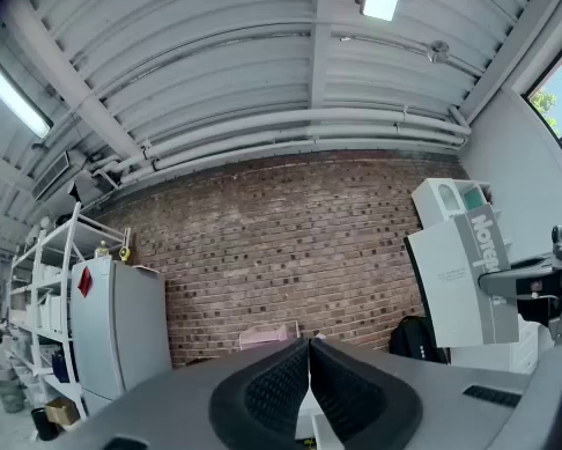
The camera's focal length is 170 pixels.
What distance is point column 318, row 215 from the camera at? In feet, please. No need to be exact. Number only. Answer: 5
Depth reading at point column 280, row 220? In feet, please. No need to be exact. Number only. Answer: 5
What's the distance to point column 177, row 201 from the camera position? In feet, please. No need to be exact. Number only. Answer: 6
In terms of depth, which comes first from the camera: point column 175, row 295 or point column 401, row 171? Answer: point column 175, row 295
